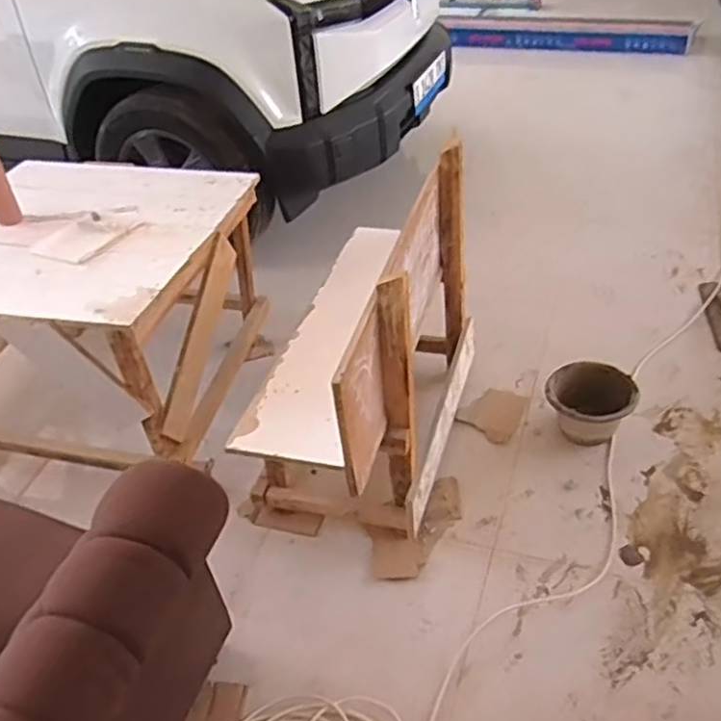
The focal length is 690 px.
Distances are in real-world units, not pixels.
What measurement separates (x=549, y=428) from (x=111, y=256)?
137.4 centimetres

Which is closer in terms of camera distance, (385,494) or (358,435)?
(358,435)

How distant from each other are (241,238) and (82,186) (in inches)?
21.41

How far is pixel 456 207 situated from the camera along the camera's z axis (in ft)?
6.419

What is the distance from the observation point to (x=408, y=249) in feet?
5.414

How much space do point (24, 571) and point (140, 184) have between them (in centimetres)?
137.2

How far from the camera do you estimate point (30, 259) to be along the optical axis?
1932 millimetres

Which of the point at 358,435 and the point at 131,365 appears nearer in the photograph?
the point at 358,435

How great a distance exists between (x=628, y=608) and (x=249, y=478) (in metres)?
1.152

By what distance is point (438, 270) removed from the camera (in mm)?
2088

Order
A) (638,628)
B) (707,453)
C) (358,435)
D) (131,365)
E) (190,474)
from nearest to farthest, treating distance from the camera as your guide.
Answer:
(190,474) < (358,435) < (638,628) < (131,365) < (707,453)

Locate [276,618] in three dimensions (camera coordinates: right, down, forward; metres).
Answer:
(-0.216, 0.673, 1.800)

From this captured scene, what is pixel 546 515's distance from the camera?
1901mm

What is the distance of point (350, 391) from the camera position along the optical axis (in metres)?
1.346

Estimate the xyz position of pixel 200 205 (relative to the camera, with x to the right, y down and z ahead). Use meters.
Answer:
(-0.478, -0.465, 2.137)

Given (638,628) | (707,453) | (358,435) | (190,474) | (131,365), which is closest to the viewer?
(190,474)

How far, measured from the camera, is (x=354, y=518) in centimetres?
190.0

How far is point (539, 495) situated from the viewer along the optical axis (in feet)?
6.426

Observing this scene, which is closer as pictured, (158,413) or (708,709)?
(708,709)

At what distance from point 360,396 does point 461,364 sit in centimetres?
88.4

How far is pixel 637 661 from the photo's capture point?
1.553 m

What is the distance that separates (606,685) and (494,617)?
29.0cm

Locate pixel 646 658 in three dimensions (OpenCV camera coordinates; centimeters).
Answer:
(66.4, 69.3, 155.3)
